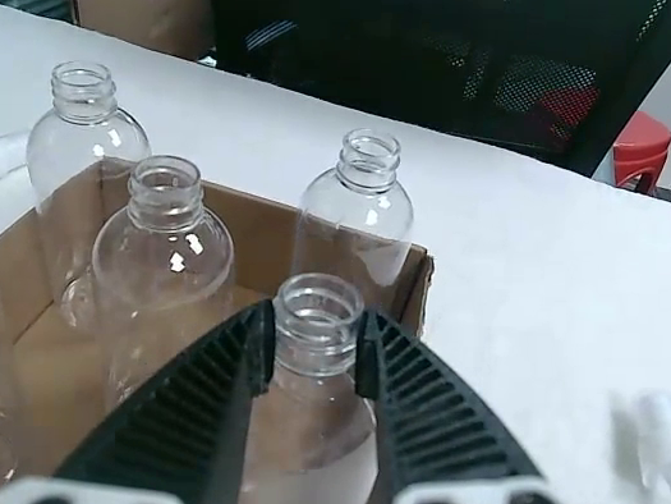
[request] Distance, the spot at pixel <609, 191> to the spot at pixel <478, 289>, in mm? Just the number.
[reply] 169
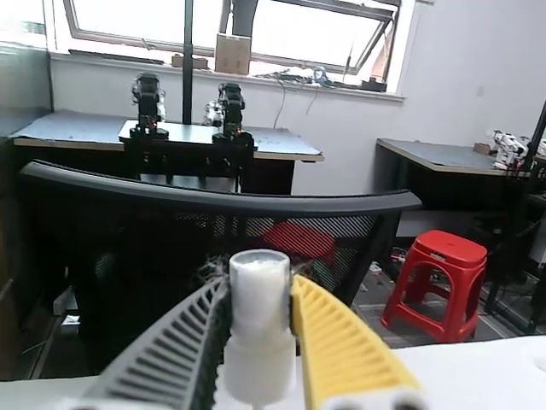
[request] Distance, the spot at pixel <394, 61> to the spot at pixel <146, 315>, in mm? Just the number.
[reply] 1757
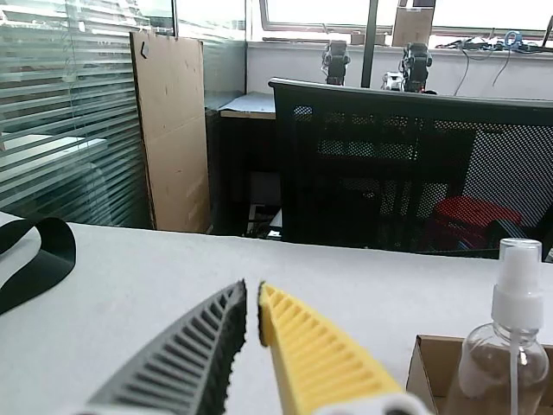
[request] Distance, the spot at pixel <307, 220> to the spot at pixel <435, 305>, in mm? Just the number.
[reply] 343
